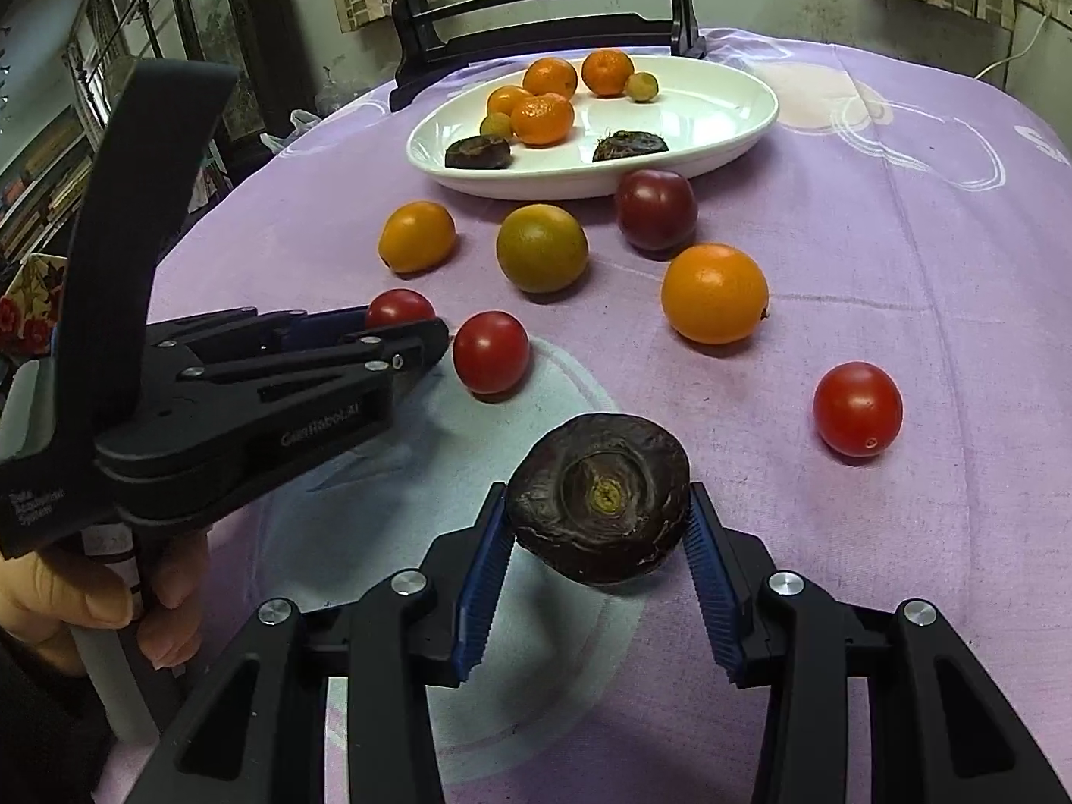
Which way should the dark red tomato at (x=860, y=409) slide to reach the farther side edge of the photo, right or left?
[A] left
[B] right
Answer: [A] left
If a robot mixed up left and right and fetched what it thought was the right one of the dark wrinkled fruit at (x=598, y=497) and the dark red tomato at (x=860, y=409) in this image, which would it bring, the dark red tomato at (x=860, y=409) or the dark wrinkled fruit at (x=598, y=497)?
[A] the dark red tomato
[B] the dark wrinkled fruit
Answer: [B] the dark wrinkled fruit
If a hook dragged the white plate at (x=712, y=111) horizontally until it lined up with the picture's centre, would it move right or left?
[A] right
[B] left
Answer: [B] left
